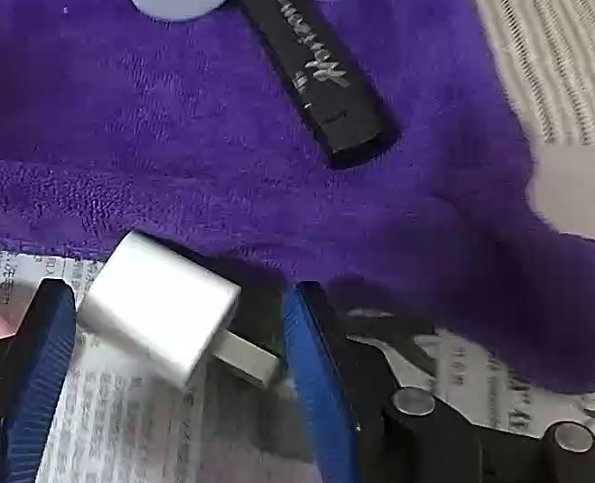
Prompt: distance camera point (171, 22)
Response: 6.7 inches

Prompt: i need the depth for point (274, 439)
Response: 5.2 inches

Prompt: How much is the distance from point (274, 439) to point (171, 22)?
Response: 5.3 inches

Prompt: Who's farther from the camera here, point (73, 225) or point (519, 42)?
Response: point (519, 42)

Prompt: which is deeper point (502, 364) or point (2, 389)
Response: point (502, 364)

